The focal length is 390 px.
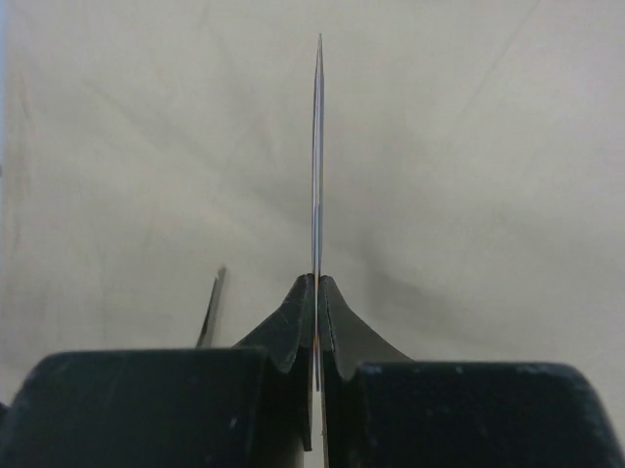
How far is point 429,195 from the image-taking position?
18.7cm

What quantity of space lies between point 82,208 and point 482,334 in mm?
244

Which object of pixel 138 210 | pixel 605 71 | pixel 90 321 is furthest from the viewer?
pixel 90 321

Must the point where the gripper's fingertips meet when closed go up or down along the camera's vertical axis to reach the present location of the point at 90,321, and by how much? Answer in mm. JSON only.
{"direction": "down", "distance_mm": 37}

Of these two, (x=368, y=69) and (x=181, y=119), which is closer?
(x=368, y=69)

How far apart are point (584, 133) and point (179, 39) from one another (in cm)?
20.0

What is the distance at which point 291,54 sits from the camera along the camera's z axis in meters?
0.186

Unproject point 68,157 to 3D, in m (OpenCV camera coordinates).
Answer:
(-0.152, -0.050, 0.229)

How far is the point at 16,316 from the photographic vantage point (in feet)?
0.885

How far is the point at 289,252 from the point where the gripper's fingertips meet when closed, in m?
0.064

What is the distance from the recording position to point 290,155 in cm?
19.7

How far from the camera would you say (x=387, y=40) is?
0.175m

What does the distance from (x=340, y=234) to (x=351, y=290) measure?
0.031m

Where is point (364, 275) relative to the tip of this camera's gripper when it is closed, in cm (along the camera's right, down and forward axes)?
(2.5, 0.1, 5.4)

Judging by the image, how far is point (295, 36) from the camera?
184 mm

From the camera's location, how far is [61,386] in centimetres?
3.2

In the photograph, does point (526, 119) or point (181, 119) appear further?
point (181, 119)

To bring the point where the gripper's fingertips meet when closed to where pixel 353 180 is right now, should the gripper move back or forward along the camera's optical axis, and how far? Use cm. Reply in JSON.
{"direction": "forward", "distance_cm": 4.4}

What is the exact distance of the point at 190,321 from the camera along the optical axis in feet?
0.774

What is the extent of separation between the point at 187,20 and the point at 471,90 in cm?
14.4

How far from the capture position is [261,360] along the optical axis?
0.037 m

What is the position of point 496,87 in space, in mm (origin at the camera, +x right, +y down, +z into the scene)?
(79, -68, 170)

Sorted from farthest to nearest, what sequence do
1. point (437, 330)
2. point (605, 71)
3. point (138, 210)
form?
point (138, 210) > point (437, 330) > point (605, 71)

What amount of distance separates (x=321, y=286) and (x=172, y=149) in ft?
0.440

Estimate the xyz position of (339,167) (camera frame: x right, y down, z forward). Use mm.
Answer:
(10, -37, 193)

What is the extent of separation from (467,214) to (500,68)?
0.218 ft
